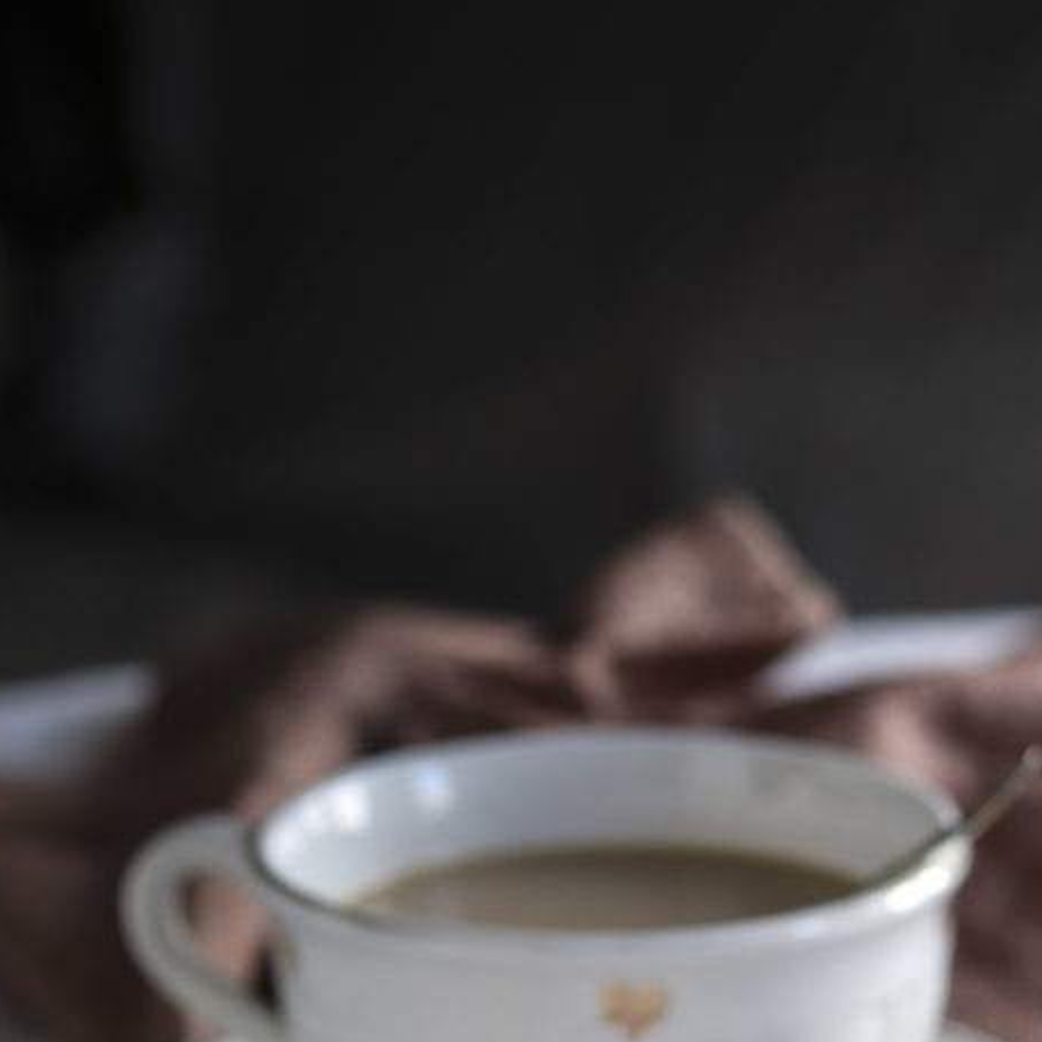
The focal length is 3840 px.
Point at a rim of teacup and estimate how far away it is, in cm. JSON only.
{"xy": [666, 942], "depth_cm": 53.0}
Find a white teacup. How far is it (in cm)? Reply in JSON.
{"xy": [580, 1015], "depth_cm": 53.5}
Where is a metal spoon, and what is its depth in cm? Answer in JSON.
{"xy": [961, 826], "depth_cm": 56.5}
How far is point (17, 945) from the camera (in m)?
0.663
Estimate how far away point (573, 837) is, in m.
0.610
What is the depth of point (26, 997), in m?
0.663
